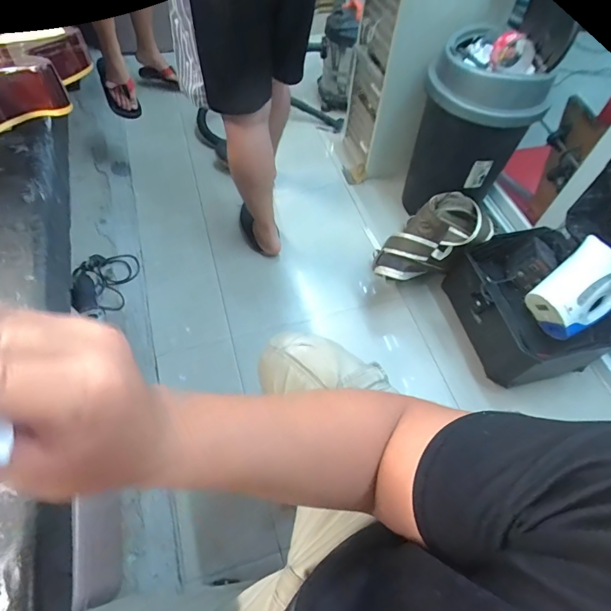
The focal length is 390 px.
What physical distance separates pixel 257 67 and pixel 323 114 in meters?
1.140

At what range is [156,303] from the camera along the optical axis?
1.314m

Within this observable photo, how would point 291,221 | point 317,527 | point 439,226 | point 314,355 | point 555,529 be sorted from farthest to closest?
point 291,221
point 439,226
point 314,355
point 317,527
point 555,529

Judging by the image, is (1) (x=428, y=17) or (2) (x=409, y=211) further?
(2) (x=409, y=211)

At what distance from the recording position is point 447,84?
121.9 centimetres

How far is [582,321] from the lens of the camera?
1113 mm

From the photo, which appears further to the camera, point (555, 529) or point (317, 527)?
point (317, 527)

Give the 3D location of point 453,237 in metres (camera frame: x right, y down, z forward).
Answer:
(0.440, -0.202, 1.170)

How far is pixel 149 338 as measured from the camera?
48.79 inches

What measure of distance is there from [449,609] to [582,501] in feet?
0.305

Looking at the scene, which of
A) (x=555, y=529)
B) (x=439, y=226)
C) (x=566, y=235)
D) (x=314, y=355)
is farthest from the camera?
(x=566, y=235)

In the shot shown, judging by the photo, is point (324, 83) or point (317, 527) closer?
point (317, 527)

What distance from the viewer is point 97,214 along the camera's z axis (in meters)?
1.479

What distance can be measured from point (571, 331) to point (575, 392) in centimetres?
26.0

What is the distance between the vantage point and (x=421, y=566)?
255mm

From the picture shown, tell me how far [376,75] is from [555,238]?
0.847 metres

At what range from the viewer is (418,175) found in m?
1.507

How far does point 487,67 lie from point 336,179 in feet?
2.137

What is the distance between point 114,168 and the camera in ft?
5.468

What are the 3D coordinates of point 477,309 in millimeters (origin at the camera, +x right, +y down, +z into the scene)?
(497, 11, 1139)

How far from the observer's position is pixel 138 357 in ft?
3.927

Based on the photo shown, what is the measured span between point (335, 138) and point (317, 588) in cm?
202.0

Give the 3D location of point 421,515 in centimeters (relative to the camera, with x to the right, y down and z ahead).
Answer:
(8.3, 15.0, 28.2)
